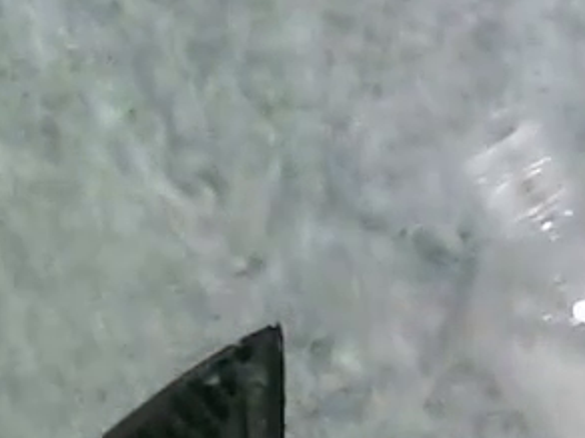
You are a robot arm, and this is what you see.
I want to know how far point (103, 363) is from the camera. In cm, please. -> About 19.5 centimetres
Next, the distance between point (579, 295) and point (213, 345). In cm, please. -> About 7.5 centimetres
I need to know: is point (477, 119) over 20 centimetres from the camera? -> No
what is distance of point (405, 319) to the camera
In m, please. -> About 0.180 metres
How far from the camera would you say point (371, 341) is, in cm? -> About 18.4 centimetres
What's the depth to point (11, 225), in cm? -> About 18.4 centimetres
